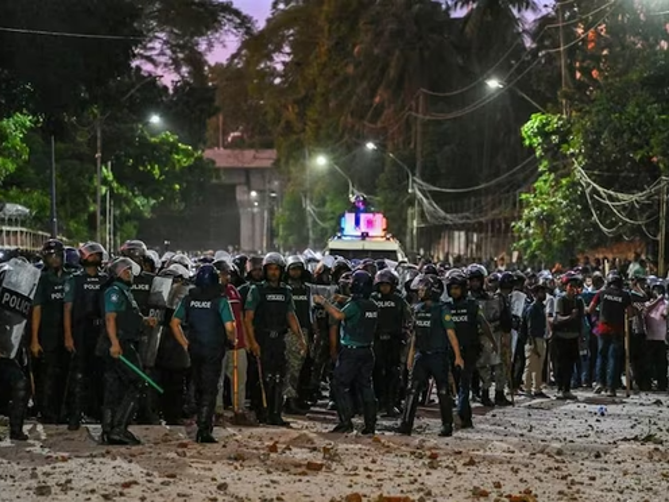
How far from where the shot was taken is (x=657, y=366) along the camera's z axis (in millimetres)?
21351

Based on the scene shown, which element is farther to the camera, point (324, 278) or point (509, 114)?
point (509, 114)

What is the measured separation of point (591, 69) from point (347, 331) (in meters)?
36.6

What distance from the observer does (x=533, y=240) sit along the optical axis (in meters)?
41.0

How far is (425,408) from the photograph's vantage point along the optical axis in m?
17.7

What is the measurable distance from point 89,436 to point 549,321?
9.05 metres

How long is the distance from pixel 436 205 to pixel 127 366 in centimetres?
5037

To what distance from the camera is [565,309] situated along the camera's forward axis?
19148 millimetres

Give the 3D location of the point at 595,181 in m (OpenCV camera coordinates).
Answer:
(7.72, -2.06, 38.39)

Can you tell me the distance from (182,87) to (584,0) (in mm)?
21796

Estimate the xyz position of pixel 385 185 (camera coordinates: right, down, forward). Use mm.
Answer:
(2612, -3379, 67325)

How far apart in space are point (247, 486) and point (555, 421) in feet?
21.9

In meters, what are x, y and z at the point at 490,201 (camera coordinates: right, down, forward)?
(6.93, -2.19, 57.83)

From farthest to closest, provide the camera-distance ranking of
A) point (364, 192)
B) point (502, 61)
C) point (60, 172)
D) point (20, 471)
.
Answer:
point (364, 192) > point (502, 61) > point (60, 172) > point (20, 471)

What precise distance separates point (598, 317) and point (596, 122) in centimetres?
1698

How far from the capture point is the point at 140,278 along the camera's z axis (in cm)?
1471

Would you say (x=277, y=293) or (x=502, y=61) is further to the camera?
(x=502, y=61)

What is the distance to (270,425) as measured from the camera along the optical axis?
14798 mm

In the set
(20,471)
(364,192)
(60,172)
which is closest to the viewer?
(20,471)

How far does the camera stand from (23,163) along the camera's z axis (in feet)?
140

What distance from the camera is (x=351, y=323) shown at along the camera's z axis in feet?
46.4

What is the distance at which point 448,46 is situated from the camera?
204 ft

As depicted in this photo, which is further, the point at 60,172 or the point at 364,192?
the point at 364,192
